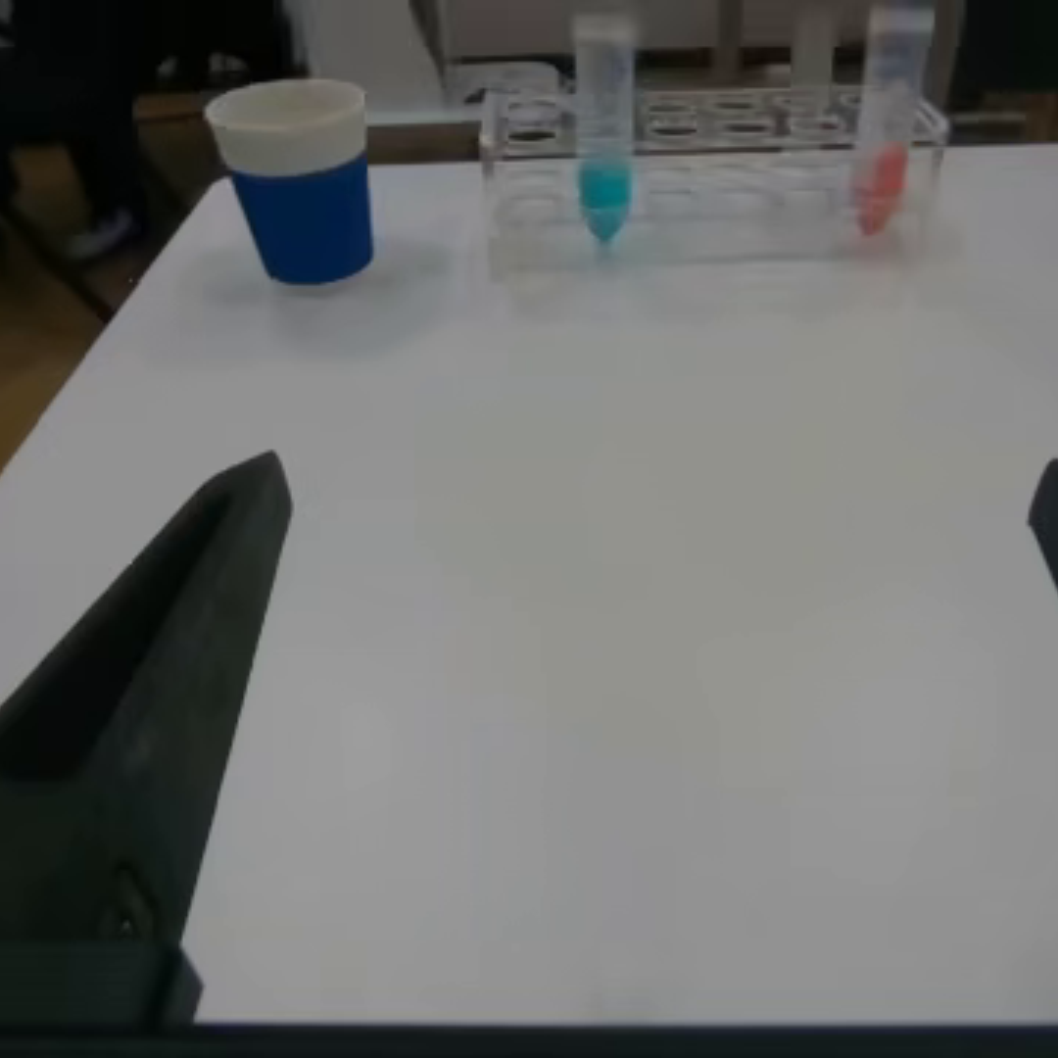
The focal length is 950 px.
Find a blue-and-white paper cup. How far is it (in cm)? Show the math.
Location: (318, 230)
Endpoints: (283, 80), (297, 283)
Size in pixels = √((297 − 283)² + (283 − 80)²) = 203 px
Real size ≈ 10.4 cm
Depth = focal length × real size / size in pixels = 950 × 10.4 / 203 = 48.7 cm
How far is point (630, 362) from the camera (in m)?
0.449
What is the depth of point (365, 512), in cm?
37.0
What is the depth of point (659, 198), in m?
0.520
